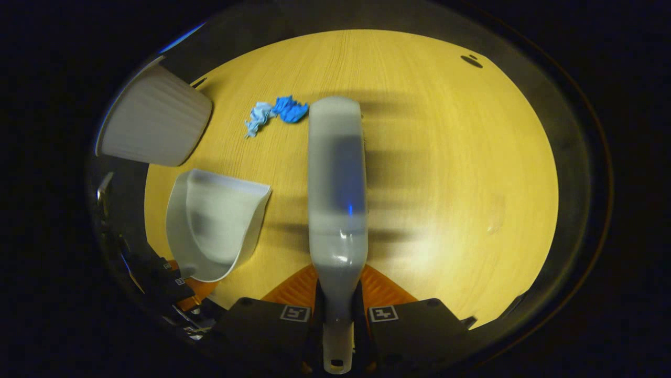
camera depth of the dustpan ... 199mm
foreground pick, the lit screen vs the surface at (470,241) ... No lit screen visible
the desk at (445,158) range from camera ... 167mm
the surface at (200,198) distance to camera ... 203mm
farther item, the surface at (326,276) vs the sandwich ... No sandwich in this image
